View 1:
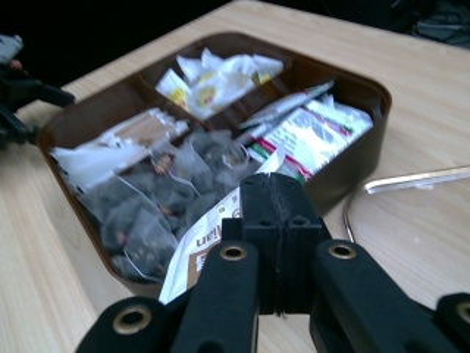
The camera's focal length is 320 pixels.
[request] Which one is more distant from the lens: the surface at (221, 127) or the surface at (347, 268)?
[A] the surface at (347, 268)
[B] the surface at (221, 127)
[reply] [B]
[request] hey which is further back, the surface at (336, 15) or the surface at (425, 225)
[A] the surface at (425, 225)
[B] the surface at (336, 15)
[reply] [B]
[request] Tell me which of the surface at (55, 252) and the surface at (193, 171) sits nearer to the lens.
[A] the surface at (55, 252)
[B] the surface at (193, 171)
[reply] [B]
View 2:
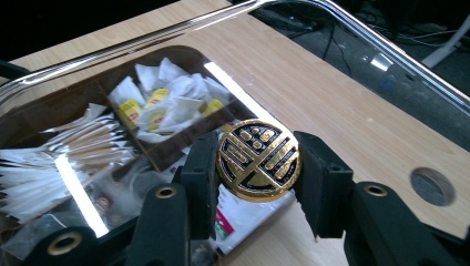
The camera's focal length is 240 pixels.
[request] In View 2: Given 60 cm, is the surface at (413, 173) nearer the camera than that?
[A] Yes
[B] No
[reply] [A]
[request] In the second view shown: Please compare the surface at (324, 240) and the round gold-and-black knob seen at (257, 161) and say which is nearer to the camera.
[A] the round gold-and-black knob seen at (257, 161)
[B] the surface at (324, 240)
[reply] [A]
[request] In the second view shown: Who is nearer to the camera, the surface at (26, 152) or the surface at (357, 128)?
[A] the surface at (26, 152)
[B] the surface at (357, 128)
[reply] [A]
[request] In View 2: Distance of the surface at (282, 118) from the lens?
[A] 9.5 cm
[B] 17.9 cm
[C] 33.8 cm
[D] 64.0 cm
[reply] [C]
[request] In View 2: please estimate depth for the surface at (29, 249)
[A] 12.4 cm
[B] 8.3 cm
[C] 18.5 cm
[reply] [C]
